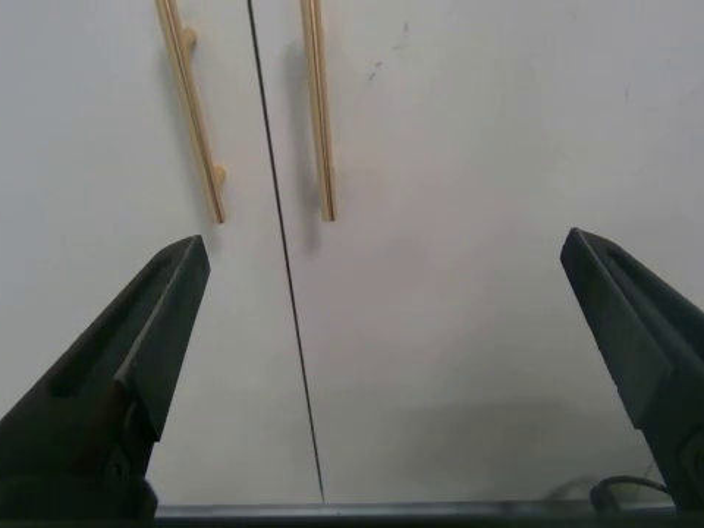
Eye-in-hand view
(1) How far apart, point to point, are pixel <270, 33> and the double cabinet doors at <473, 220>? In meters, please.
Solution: roughly 0.189 m
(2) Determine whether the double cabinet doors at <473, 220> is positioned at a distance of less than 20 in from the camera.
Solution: yes
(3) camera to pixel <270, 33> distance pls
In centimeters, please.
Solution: roughly 27.4 cm
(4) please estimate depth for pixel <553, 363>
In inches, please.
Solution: roughly 18.2 in
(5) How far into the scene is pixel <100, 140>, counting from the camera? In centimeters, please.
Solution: roughly 30.8 cm
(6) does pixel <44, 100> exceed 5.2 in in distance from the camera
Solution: yes
